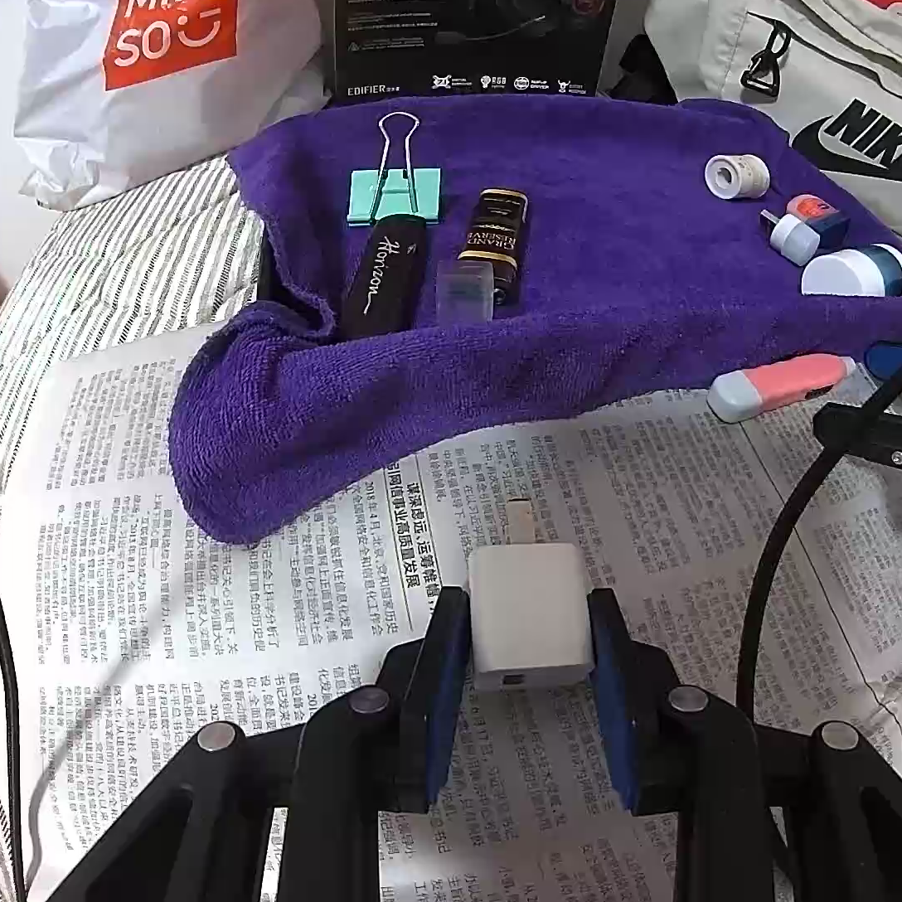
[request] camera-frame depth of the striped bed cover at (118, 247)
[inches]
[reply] 7.8 in
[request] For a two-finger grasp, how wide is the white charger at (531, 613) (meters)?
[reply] 0.026 m
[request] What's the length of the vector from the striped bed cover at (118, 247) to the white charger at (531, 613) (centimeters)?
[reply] 29.6 cm
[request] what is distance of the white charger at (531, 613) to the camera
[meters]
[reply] 0.105 m
